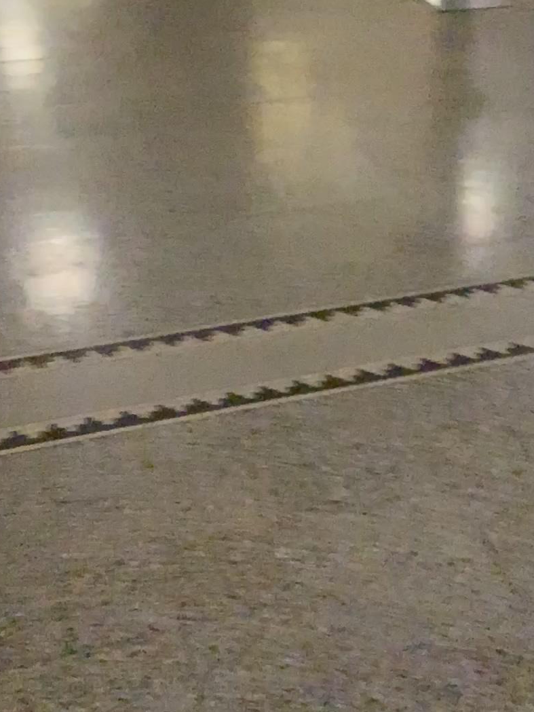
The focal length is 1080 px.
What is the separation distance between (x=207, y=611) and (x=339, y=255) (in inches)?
55.8

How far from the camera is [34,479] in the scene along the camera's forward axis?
7.64 feet

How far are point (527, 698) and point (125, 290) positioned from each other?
5.35 ft

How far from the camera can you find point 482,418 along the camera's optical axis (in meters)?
2.45

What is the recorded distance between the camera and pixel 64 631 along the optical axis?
1.97 m

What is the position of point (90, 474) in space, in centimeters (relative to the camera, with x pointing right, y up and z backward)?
(-37, -25, -234)

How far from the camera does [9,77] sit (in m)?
4.54

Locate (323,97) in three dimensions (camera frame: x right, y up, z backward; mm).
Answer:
(227, 1032, -4240)

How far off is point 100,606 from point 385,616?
0.52 meters

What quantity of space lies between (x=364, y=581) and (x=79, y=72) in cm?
316

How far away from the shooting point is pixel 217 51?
4752 mm

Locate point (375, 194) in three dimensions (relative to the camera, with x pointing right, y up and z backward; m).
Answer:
(0.35, 0.53, -3.49)

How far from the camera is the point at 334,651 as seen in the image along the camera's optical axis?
74.9 inches

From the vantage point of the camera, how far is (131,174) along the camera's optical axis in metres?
3.68

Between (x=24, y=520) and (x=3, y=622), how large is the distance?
269mm

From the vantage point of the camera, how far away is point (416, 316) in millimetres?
2847

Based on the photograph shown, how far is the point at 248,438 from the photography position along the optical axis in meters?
2.43
